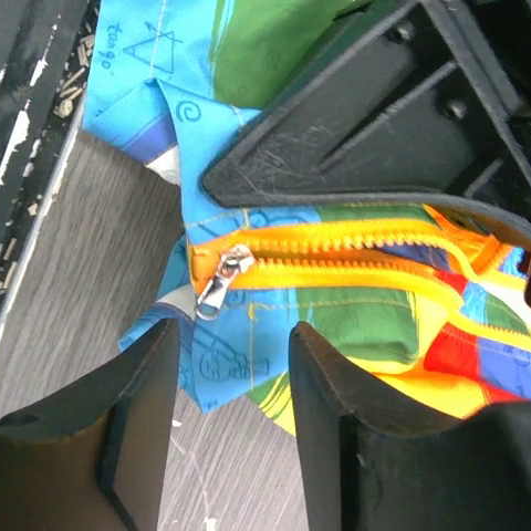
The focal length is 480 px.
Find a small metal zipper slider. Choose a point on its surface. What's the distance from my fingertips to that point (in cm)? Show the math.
Where the fingertips would meet: pixel (231, 329), depth ≈ 14.9 cm
Small metal zipper slider: pixel (238, 260), depth ≈ 15.4 cm
Ahead = object depth - fingertip depth = 15.4 - 14.9 = 0.5 cm
Right of the fingertips ≈ 0.2 cm
Down from the fingertips ≈ -2.2 cm
Distance = √(ahead² + right² + down²) = √(0.5² + 0.2² + (-2.2)²) = 2.3 cm
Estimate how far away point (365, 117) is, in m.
0.14
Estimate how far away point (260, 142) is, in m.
0.14
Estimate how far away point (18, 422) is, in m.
0.07
